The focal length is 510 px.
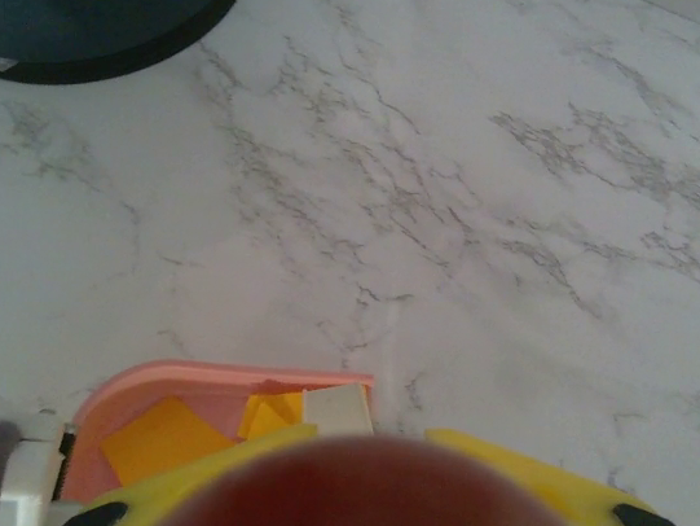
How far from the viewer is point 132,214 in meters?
0.293

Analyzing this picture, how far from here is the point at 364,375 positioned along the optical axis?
0.254m

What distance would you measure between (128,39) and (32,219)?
0.418ft

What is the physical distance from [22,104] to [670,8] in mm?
459

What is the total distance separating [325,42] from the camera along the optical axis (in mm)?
352

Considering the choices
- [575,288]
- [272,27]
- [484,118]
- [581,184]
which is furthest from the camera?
[272,27]

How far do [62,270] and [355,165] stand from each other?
17.2 centimetres

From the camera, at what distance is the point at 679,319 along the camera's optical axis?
266mm

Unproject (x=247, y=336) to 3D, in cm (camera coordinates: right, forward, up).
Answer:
(-5.2, 26.3, -3.7)

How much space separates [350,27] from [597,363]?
10.72 inches

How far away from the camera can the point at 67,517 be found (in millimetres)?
120

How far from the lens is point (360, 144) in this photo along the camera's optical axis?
1.031 ft

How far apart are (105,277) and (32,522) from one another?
0.593 feet

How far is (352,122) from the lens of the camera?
322 mm

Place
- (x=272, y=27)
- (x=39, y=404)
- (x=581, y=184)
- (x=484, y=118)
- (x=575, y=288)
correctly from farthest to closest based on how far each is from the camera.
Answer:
(x=272, y=27) → (x=484, y=118) → (x=581, y=184) → (x=575, y=288) → (x=39, y=404)

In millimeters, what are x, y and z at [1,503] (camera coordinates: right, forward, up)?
(-74, 112, -51)

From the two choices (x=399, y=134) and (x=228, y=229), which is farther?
(x=399, y=134)

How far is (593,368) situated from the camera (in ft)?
0.838

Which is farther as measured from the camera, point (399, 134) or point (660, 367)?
point (399, 134)

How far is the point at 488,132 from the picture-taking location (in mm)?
319

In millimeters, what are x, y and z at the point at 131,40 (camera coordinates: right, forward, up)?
(-139, 324, 141)

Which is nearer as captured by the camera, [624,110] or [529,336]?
[529,336]

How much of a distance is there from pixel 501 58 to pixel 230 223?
0.217m
